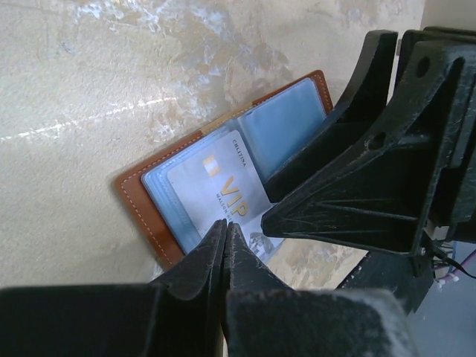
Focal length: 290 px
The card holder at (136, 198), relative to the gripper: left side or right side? left
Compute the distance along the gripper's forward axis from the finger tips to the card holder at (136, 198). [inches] 0.4
